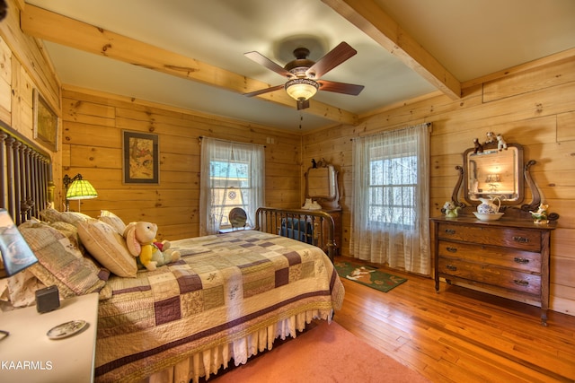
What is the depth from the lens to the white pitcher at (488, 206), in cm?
248.4
